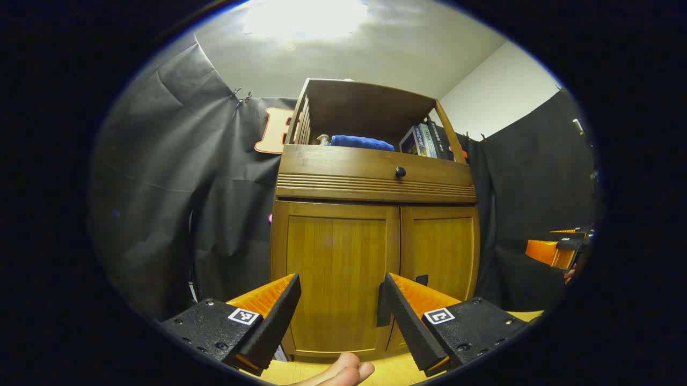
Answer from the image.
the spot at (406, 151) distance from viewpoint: 71.1 cm
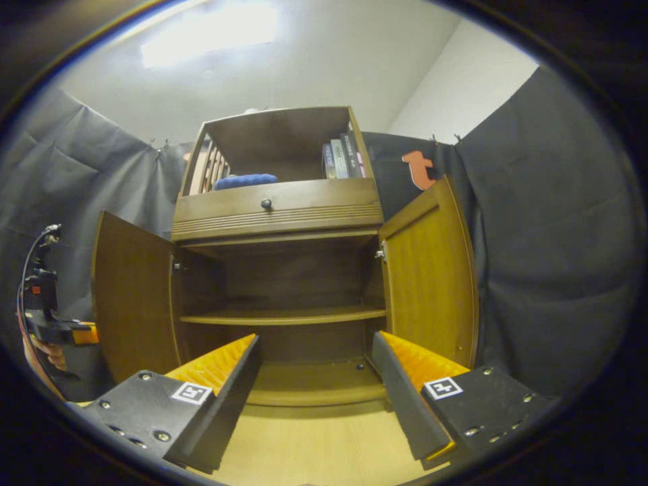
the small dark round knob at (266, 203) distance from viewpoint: 49.0 cm
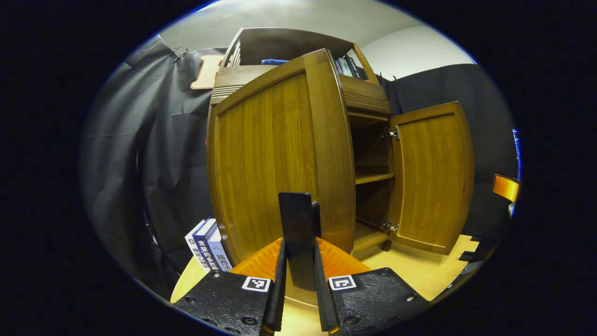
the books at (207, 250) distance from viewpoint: 27.9 cm
